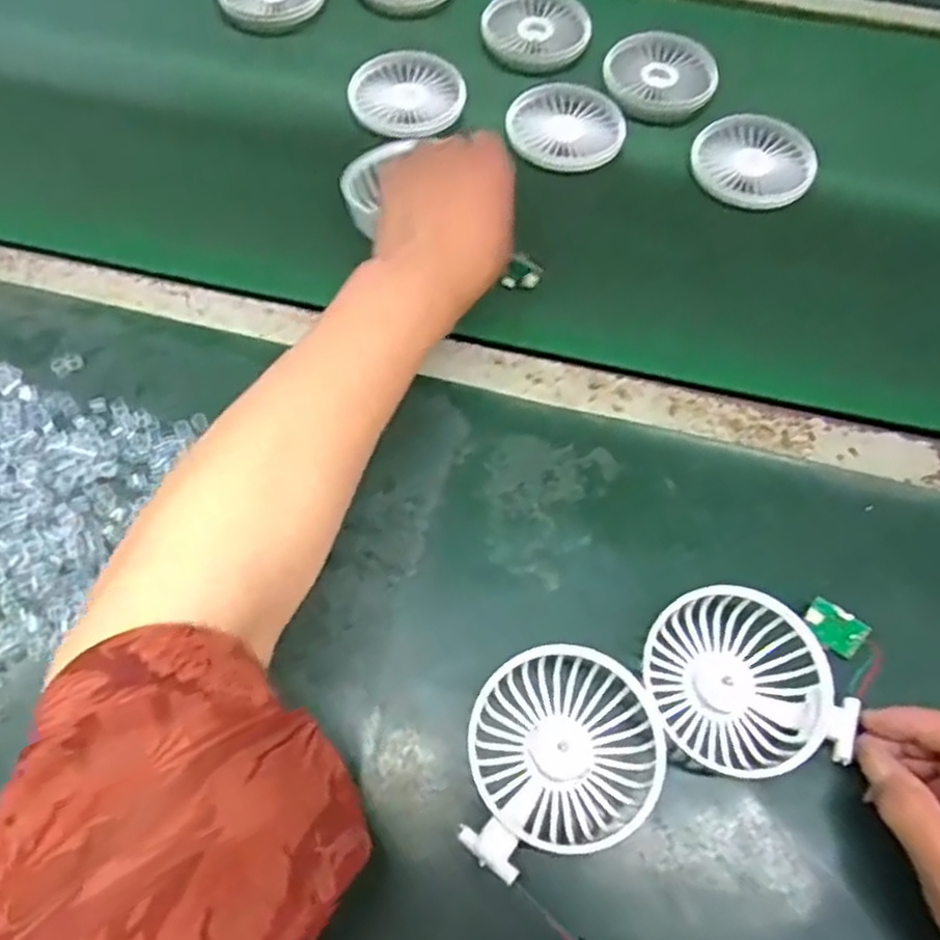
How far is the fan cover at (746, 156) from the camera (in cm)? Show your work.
Edges: (690, 162), (818, 162)
Actual size ~ 9.7 cm
Size in the image = 818 - 690 = 128 px
Focal length ~ 730 px
Depth = focal length * actual size / size in the image = 730 * 9.7 / 128 = 55.3 cm
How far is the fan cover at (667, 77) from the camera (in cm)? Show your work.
Edges: (602, 77), (718, 77)
Actual size ~ 9.3 cm
Size in the image = 718 - 602 = 116 px
Depth = focal length * actual size / size in the image = 730 * 9.3 / 116 = 58.5 cm
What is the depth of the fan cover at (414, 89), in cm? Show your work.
Edges: (347, 94), (466, 94)
Actual size ~ 9.3 cm
Size in the image = 466 - 347 = 119 px
Depth = focal length * actual size / size in the image = 730 * 9.3 / 119 = 57.1 cm
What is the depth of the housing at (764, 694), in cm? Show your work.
Edges: (653, 701), (860, 701)
Actual size ~ 10.4 cm
Size in the image = 860 - 653 = 207 px
Depth = focal length * actual size / size in the image = 730 * 10.4 / 207 = 36.7 cm
